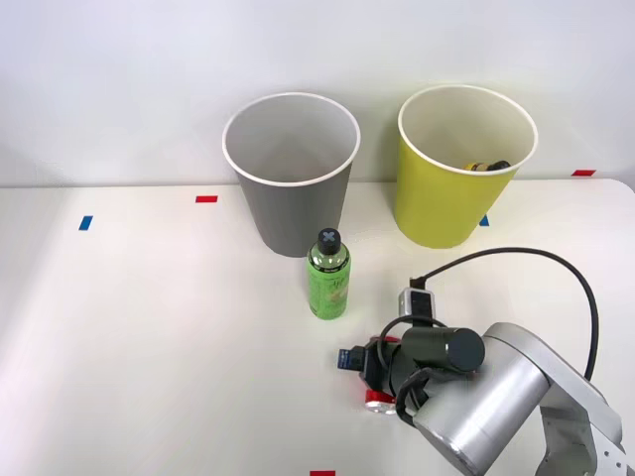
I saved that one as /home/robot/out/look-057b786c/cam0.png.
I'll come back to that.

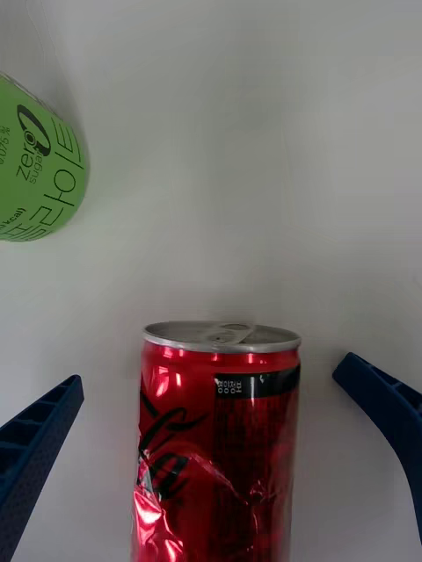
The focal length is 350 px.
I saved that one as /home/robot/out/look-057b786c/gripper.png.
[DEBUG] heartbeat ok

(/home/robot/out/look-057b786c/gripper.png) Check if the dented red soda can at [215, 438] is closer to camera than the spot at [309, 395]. Yep.
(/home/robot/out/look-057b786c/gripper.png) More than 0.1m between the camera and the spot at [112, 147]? Yep.
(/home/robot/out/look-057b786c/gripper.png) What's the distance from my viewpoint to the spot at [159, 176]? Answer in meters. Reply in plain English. The estimated depth of the spot at [159, 176] from the camera is 0.150m.
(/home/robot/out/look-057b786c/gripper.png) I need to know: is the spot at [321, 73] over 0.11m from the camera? Yep.
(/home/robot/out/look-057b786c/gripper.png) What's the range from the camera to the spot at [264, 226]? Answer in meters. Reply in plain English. Looking through the camera, the spot at [264, 226] is about 0.140m away.
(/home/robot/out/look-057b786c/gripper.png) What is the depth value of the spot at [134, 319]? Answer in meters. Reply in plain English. The camera sees the spot at [134, 319] at a depth of 0.152m.
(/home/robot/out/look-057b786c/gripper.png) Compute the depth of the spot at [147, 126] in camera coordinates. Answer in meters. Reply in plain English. The spot at [147, 126] is at a depth of 0.152m.
